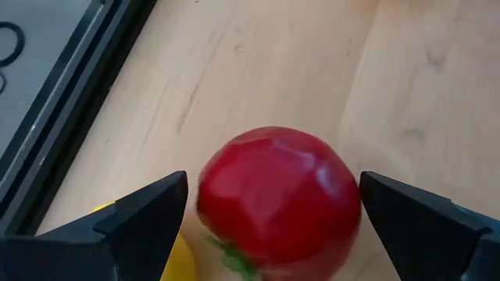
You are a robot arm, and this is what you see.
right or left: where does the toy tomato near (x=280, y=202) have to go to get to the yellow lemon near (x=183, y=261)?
left
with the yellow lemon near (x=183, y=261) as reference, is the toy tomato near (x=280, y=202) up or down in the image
up
